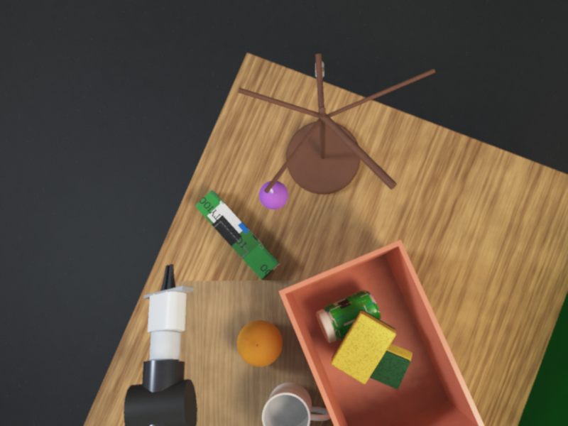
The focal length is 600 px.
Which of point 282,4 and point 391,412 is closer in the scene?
point 391,412

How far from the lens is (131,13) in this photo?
214.0 centimetres

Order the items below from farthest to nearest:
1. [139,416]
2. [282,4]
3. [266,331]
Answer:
[282,4] → [266,331] → [139,416]

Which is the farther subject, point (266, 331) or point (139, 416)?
point (266, 331)

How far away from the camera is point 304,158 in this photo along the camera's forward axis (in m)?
1.140

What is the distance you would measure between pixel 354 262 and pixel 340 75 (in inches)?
50.39

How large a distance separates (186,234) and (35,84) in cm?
130.0

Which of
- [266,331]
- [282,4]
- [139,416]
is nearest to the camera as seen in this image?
[139,416]

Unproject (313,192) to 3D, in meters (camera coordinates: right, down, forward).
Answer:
(0.056, -0.038, 1.137)

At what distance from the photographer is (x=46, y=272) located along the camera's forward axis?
6.704 ft

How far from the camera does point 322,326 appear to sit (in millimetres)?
1039

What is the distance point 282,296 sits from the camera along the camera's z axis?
90.5 centimetres

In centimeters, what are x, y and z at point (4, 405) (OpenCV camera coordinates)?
(-93.1, 64.0, 199.7)

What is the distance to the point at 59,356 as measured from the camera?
6.578 feet

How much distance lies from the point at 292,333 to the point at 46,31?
1.612m

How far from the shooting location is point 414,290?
3.057 feet

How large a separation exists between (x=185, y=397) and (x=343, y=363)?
270 millimetres

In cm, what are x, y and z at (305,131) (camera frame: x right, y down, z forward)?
(4.1, -15.5, 114.6)

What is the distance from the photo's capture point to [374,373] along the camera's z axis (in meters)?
1.025

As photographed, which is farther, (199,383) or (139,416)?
(199,383)

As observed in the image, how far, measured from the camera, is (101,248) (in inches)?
80.36

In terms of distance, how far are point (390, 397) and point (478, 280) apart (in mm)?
267

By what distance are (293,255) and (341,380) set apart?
0.245m
